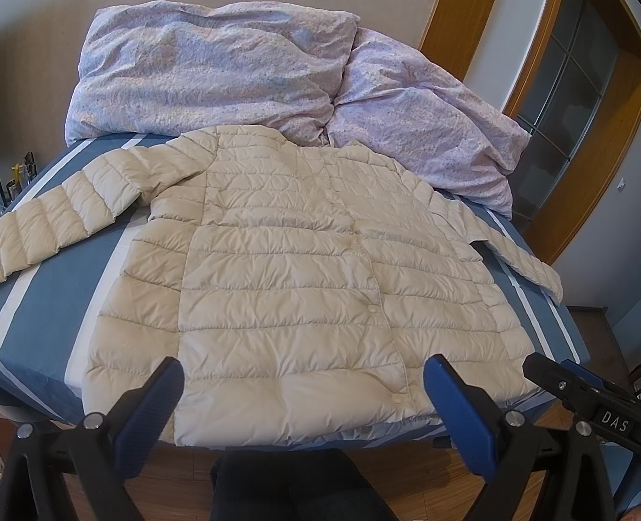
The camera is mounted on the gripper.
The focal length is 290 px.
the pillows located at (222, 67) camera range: 48.1 cm
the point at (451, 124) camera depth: 58.3 cm
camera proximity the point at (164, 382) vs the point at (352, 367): The point at (164, 382)
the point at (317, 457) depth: 43.9 cm
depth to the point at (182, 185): 36.5 cm
